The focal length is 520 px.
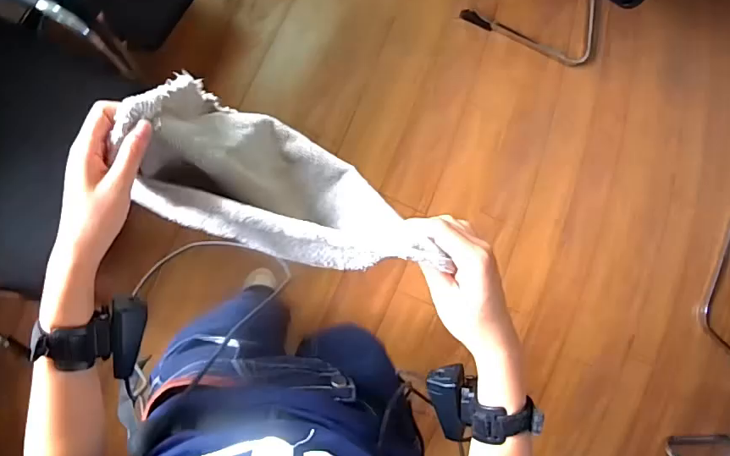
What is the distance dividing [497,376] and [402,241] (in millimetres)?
133

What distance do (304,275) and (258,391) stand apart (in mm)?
909

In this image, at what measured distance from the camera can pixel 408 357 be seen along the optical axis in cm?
142.6

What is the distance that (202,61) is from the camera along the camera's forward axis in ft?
4.318

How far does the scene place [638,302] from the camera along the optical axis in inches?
62.09

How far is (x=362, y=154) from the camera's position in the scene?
1.419 meters

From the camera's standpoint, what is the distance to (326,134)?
1400 millimetres

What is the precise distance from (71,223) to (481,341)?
0.318m

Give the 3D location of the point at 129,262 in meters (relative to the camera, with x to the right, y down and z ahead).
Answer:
(-0.643, 0.112, 1.341)

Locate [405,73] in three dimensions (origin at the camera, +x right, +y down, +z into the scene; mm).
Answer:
(125, -442, 1467)

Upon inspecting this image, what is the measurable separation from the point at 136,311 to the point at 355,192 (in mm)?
216

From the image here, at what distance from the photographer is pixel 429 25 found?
146.0 centimetres

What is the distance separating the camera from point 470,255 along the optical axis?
38.2cm

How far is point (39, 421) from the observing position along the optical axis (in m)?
0.330

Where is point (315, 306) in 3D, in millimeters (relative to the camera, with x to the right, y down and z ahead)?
(-125, 207, 1364)

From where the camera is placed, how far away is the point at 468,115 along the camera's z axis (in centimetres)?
151.3
